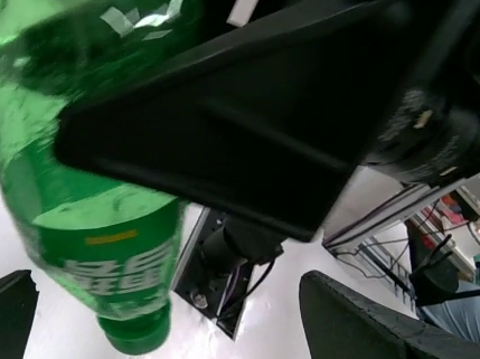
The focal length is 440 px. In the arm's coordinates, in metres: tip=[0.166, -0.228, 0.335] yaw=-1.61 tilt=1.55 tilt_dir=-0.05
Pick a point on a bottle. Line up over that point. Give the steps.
Bottle: at (35, 34)
Going straight down, the gripper lands at: (166, 278)
Gap right in the picture: about -0.068 m
Gap up in the picture: about 0.015 m
Picture right, in the arm's axes = (cos(yaw), sin(yaw)) = (cos(-1.61), sin(-1.61)) = (-0.039, -0.999)
Picture up, in the arm's axes = (-sin(yaw), cos(yaw)) = (0.999, -0.039)
Move = gap right * picture right + gap up * picture up = -0.068 * (-0.039, -0.999) + 0.015 * (0.999, -0.039) = (0.018, 0.067) m
New position = tip + move = (0.166, -0.228) + (0.018, 0.067) = (0.184, -0.161) m
Length of the move = sqrt(0.018^2 + 0.067^2) = 0.069 m
Already lined up (within 0.02 m)? 0.069 >= 0.02, so no
